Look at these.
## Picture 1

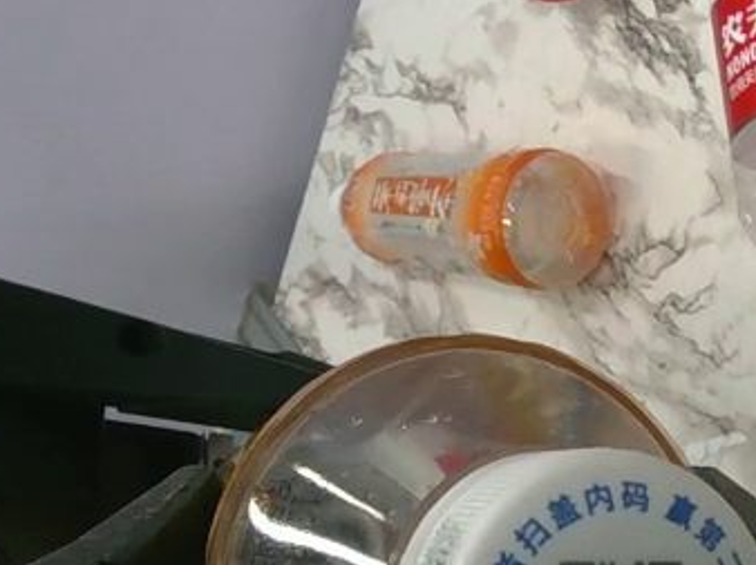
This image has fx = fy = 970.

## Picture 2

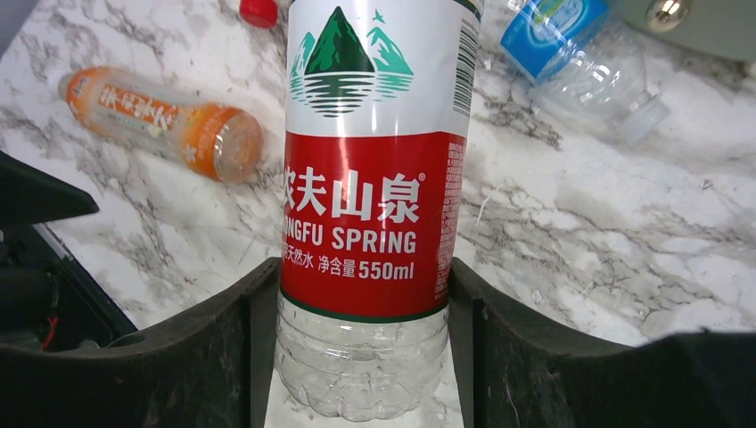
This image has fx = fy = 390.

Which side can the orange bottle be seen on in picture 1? right
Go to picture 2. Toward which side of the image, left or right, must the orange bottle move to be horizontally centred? right
